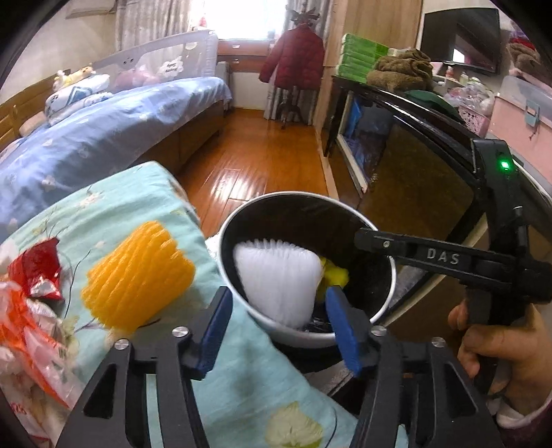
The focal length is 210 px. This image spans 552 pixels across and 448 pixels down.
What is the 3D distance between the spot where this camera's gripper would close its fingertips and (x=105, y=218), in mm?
193

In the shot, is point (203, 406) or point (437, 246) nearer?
point (203, 406)

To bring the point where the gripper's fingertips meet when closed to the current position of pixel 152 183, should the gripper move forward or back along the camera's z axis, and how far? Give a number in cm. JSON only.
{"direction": "forward", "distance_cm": 8.5}

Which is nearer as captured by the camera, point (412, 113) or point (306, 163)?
point (412, 113)

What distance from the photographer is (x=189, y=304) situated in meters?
0.13

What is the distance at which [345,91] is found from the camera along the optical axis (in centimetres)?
104.2

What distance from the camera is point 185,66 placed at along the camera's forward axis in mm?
1190

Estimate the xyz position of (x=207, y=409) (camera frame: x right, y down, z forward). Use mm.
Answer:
(-40, 96, 85)

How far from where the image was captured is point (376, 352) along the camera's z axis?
65 mm

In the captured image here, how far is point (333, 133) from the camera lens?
1.24 m

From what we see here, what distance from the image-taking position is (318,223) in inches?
10.58

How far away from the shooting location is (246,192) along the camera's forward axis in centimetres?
104.3

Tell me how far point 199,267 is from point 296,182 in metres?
1.08

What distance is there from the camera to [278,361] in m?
0.11

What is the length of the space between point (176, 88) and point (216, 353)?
110.5 centimetres

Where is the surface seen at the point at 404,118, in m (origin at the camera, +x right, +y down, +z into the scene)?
(0.342, -0.323, 0.449)

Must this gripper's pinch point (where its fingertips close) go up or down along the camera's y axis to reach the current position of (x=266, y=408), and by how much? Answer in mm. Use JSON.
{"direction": "down", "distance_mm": 61}

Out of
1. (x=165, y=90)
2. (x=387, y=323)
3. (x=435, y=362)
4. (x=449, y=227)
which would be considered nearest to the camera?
(x=435, y=362)

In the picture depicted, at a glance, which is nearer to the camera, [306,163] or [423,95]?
[423,95]

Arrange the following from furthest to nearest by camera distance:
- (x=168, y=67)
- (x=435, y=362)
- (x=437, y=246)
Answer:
(x=168, y=67)
(x=437, y=246)
(x=435, y=362)

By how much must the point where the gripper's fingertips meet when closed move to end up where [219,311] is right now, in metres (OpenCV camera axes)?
(-0.028, 0.001, -0.036)

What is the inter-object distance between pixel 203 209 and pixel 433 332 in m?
0.94

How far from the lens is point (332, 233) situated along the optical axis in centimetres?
27.9

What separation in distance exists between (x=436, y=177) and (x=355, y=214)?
25.7 centimetres

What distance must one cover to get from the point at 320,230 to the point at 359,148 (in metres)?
0.76

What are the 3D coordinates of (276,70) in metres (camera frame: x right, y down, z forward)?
(-0.031, -1.478, 1.491)

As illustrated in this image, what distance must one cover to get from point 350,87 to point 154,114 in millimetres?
994
